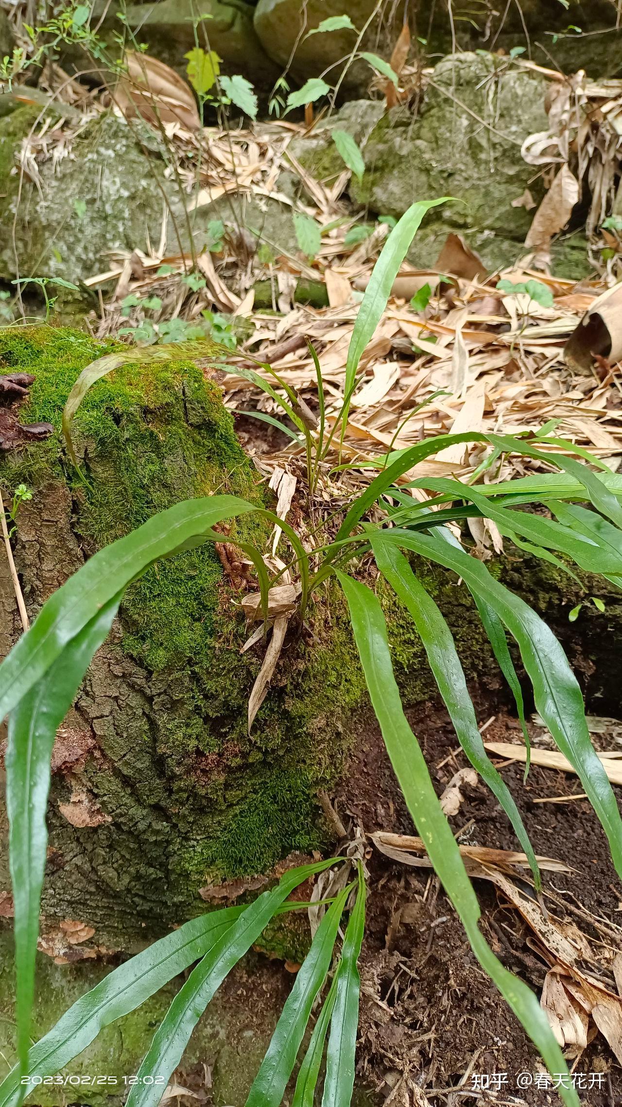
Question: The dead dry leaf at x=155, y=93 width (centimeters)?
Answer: 11.3cm

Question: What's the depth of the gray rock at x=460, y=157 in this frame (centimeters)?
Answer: 123.7cm

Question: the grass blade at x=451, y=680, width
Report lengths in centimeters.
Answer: 1.7cm

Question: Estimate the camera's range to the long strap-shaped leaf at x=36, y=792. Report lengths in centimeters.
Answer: 37.0cm

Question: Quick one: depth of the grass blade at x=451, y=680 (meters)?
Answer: 0.485m

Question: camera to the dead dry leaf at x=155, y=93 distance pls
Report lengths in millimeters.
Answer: 1263mm

